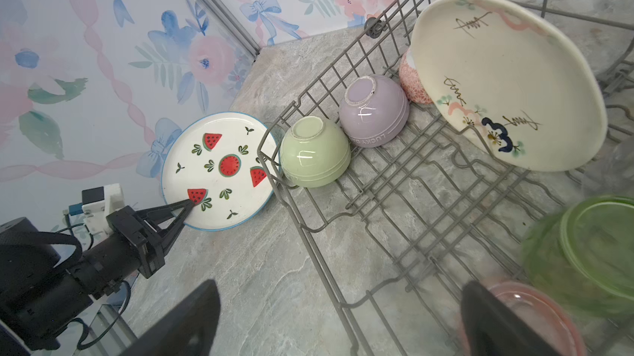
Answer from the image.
### How far must I push the gripper forward so the fingertips line up with the cream plate at (508, 80)? A rough figure will do. Say it as you would aloud.
One hundred seventy-eight millimetres.

### Find the left/right offset of the green bowl at (315, 144) relative to the tips of the gripper. A rough figure will do. Say it as you would aloud.
Thirty-one millimetres left.

### What's the planar correction from the current tool axis to the cream plate at (508, 80)? A rough figure will do. Say it as you would aloud.
One hundred sixty-three millimetres right, thirty-six millimetres up.

### Q: lateral offset of the pink bowl at (411, 83) from the end effector's fingertips. A rough figure will do. Say it as you would aloud.
One hundred twelve millimetres right.

### Give the along-axis distance from the fingertip plane to the green bowl at (315, 144). A rough figure will do. Say it as you would aloud.
Two hundred sixty-three millimetres.

### What's the remaining forward stroke to the pink bowl at (411, 83)? A rough figure will do. Say it as you would aloud.
Three hundred twenty-five millimetres.

